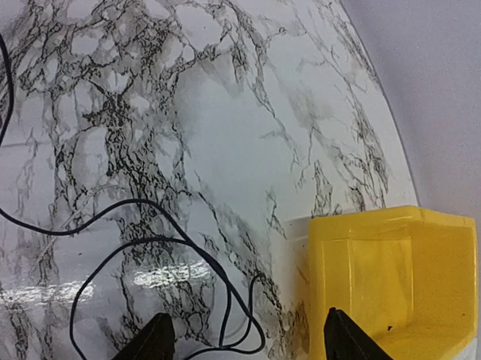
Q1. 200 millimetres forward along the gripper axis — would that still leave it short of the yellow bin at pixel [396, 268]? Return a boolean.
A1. false

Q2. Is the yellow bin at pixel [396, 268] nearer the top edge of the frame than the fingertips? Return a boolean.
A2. true

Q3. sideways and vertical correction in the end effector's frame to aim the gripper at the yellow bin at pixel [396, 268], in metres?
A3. 0.149 metres to the right, 0.090 metres down

